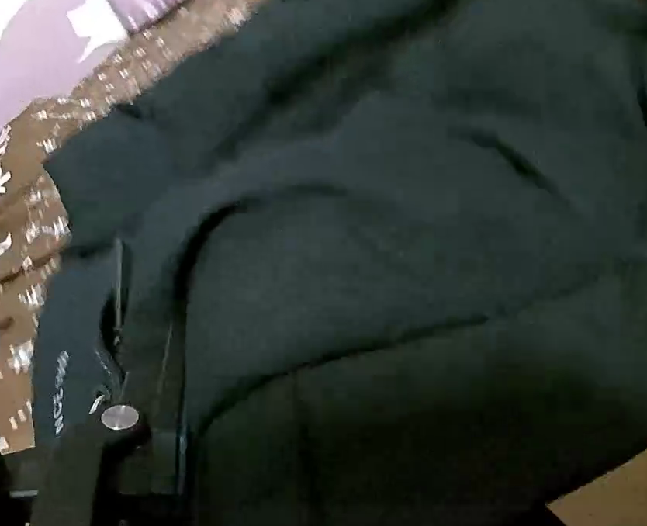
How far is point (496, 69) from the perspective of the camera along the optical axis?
0.240 m

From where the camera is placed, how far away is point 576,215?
0.555 ft

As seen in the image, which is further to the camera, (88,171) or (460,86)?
(88,171)

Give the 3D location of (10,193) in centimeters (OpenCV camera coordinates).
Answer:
(-59.7, -12.3, 76.2)

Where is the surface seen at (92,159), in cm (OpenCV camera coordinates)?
(-23.3, -10.4, 43.3)

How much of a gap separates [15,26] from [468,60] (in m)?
1.267

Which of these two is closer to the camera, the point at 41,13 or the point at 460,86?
the point at 460,86

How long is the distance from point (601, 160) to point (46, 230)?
53.9 cm

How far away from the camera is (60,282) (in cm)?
32.6

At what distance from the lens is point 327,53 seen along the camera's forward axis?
0.340m

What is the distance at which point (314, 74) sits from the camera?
34.5 cm

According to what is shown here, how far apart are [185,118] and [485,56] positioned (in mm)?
271

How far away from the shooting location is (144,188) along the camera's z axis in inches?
14.55

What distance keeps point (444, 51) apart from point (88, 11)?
1191 millimetres

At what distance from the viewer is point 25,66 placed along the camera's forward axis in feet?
3.397

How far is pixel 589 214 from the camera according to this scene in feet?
0.550

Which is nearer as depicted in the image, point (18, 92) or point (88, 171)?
point (88, 171)
